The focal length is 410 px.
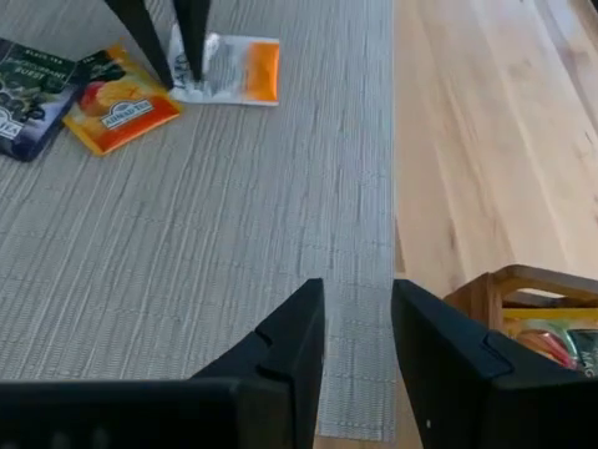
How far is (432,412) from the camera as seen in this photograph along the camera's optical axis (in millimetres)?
76

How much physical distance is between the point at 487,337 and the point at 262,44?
313mm

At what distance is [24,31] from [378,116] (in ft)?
0.845

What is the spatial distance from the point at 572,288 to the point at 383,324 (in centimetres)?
10.4

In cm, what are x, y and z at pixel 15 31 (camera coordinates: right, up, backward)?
(-19.3, 13.2, -28.9)

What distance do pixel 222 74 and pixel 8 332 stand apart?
0.688ft

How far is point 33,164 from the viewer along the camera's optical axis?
0.246 metres

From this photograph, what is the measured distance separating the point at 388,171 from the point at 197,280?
6.06 inches

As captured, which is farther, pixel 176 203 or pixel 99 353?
pixel 176 203

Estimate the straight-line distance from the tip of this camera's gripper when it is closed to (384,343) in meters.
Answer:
0.140

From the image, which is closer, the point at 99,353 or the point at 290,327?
the point at 290,327

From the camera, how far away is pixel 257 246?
24.8 centimetres

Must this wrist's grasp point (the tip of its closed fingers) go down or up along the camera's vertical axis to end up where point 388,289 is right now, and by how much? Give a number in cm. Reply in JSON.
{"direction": "down", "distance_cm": 2.2}

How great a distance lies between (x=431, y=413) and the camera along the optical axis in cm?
7.7

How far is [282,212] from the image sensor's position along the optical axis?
0.857ft

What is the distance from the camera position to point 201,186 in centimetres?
25.9

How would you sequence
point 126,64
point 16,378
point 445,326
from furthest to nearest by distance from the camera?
point 126,64, point 16,378, point 445,326

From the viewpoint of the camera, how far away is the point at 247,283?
23.6cm

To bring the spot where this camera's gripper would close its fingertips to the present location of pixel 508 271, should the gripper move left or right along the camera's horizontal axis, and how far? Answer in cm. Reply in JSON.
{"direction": "right", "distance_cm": 9.4}

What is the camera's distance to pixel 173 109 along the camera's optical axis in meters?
0.280

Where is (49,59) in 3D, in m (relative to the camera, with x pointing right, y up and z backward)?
(-0.167, 0.111, -0.281)

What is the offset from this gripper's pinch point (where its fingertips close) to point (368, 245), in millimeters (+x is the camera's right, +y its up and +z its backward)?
(27, 5, -154)

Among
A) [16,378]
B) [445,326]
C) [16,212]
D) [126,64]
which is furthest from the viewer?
[126,64]

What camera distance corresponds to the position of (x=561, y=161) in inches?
13.19

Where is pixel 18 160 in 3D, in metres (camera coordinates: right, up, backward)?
(-0.163, 0.037, -0.245)

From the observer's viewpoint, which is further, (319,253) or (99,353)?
(319,253)

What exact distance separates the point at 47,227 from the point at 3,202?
0.029m
